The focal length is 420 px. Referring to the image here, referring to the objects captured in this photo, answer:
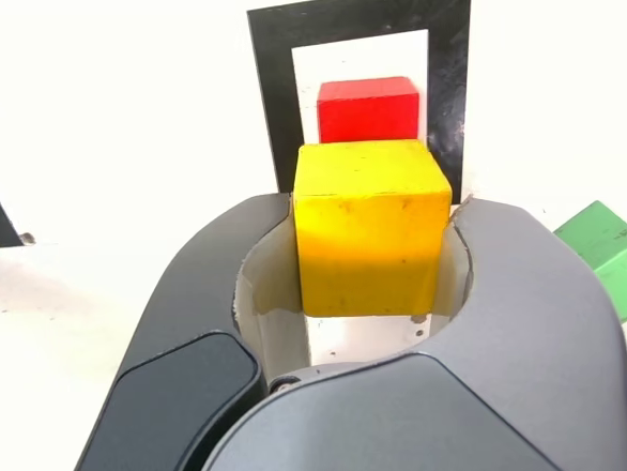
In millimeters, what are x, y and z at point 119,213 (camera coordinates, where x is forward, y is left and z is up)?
(244, 115, 13)

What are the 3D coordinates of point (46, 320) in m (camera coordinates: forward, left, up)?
(0.291, 0.192, -0.061)

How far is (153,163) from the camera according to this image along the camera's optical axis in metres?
0.226

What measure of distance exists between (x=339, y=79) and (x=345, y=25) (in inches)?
0.93

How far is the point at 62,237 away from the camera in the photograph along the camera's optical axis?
254 mm

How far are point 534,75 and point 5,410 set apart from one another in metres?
0.457

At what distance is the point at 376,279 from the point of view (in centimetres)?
10.9

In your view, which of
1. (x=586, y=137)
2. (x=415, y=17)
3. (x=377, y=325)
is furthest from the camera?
(x=377, y=325)

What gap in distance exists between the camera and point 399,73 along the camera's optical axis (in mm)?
196

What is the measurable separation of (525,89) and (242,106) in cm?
13.5

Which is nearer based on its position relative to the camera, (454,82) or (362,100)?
(362,100)

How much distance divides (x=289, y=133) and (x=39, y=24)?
0.425 feet

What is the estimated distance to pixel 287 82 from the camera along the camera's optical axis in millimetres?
201

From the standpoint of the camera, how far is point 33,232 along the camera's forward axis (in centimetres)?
25.4

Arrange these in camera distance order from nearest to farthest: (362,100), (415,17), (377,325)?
(362,100) < (415,17) < (377,325)

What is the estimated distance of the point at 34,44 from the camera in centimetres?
19.9

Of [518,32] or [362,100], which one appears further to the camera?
[518,32]

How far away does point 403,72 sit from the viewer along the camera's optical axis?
0.643 feet

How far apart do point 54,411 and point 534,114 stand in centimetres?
41.2

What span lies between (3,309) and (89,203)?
12.4 centimetres

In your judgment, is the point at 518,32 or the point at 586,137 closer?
the point at 518,32

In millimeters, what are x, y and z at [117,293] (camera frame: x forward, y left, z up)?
(274, 131, -39)

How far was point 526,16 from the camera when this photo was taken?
182mm
